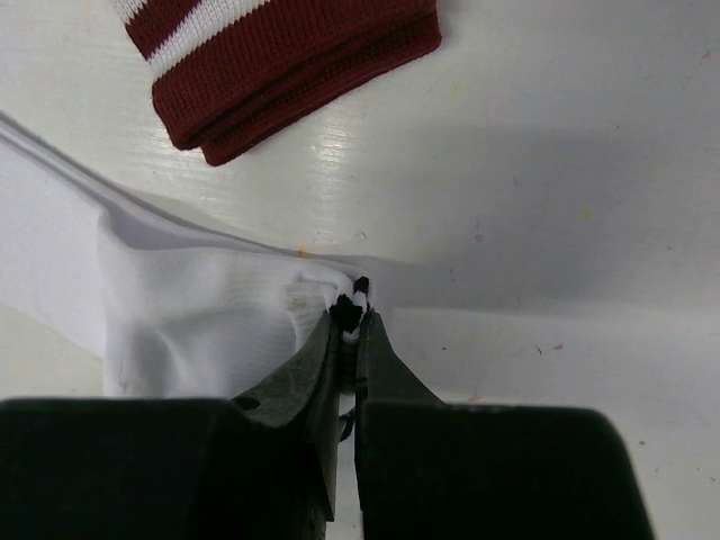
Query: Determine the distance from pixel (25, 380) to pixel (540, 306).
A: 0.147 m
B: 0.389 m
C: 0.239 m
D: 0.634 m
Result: C
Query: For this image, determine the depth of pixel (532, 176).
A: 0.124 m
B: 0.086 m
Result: A
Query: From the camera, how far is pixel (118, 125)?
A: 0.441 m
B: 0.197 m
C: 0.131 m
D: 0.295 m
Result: C
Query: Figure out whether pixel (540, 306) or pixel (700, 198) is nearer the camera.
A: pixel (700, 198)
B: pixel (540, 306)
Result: A
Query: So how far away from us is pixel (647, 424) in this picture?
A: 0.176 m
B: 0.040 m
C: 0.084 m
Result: A
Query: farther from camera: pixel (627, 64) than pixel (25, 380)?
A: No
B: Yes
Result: A
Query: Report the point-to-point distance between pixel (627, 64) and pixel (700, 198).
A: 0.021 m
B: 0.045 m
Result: B
